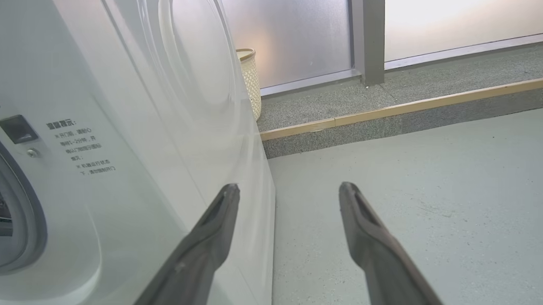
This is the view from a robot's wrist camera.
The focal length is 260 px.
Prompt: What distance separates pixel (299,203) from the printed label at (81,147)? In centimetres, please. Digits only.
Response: 62.2

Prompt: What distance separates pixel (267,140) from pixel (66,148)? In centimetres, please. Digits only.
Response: 75.5

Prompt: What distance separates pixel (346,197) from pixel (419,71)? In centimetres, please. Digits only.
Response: 118.0

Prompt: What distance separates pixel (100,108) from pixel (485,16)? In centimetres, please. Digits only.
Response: 143.0

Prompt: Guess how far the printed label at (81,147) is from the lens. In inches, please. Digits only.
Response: 8.0

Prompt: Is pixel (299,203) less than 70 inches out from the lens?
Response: yes

